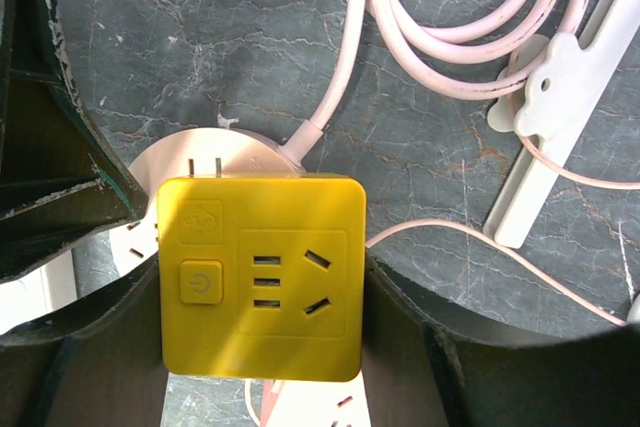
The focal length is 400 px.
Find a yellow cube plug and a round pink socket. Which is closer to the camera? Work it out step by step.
Yellow cube plug: at (261, 275), depth ~ 11.2 cm
Round pink socket: at (250, 146), depth ~ 17.4 cm
Comparison: 11.2 < 17.4
Closer to the camera: yellow cube plug
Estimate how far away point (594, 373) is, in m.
0.04
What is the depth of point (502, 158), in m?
0.20
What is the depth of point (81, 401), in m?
0.07
